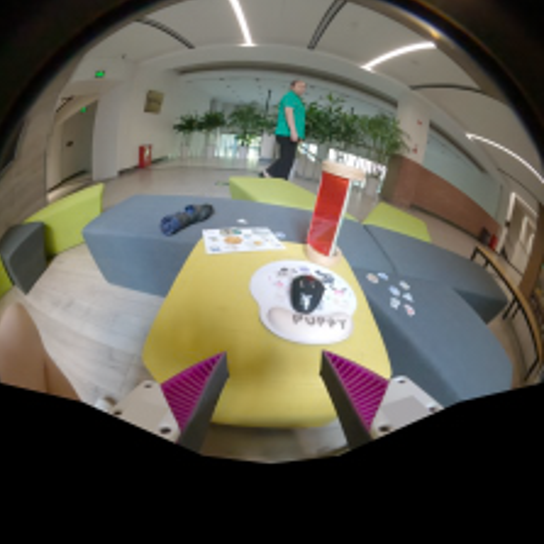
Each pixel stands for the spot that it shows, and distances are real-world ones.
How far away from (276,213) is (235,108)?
595.6 centimetres

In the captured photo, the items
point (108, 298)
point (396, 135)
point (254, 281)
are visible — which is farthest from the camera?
point (396, 135)

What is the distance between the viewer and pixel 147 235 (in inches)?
25.86

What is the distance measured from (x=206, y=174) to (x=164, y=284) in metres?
3.428

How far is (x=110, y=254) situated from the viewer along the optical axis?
73.4 cm

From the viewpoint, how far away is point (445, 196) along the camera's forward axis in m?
3.972

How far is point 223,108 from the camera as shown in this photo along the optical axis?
4746mm

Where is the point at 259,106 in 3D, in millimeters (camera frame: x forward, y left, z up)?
(4656, 340, 4681)

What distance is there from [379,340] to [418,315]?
0.246m

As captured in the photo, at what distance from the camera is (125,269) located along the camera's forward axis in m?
0.798

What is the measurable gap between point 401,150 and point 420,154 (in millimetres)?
579

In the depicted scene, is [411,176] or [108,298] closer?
[108,298]

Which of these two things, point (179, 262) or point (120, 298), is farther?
point (120, 298)

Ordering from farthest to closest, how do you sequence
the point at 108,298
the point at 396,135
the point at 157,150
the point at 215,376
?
1. the point at 157,150
2. the point at 396,135
3. the point at 108,298
4. the point at 215,376

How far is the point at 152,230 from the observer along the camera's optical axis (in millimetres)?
681

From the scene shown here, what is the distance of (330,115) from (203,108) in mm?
3994

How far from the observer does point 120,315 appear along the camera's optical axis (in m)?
0.773

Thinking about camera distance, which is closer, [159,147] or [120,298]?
[120,298]

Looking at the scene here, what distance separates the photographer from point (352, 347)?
1.087 feet

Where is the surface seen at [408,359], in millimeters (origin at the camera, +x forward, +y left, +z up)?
(429, -351, -226)

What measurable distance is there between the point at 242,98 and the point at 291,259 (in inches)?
252.85

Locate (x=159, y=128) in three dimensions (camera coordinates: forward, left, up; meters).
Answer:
(4.161, 3.048, 3.903)

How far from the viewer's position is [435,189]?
3.916m
